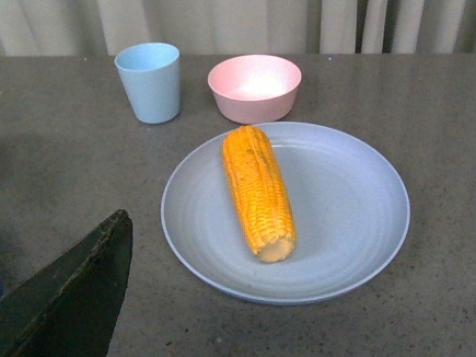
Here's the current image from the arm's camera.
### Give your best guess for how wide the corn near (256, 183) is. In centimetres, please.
4.5 cm.

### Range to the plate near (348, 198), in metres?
0.421 m.

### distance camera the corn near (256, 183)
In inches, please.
14.8 in.

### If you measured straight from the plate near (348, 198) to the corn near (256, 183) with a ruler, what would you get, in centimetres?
10.0 cm.

